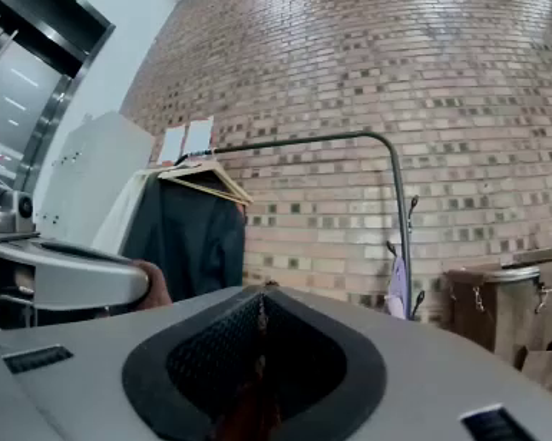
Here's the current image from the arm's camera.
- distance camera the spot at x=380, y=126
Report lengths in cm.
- About 88.5 centimeters.
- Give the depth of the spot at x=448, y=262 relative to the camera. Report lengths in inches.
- Roughly 28.7 inches from the viewpoint.
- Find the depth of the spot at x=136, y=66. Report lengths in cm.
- It's about 193.6 centimeters away.
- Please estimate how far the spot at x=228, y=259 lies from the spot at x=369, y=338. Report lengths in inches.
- Around 34.4 inches.
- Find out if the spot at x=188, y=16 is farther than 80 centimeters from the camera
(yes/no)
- Yes.
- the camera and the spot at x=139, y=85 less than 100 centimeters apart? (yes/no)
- No.
